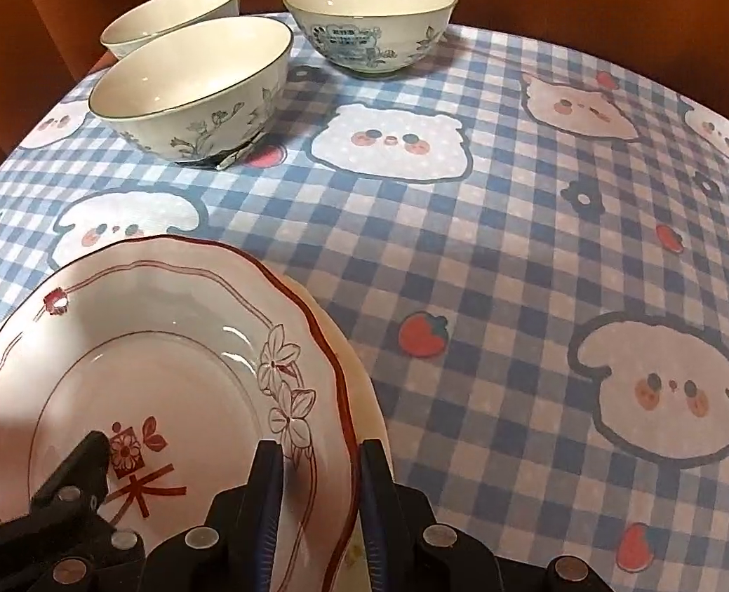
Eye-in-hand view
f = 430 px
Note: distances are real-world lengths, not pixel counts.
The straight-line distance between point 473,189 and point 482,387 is 119 mm.
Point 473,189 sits 241 mm from the camera.
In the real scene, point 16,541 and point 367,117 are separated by 295 mm, point to point.
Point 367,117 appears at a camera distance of 280 mm.
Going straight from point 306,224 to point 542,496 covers 176 mm.
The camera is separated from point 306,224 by 230 mm.
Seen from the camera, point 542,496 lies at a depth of 154 mm.
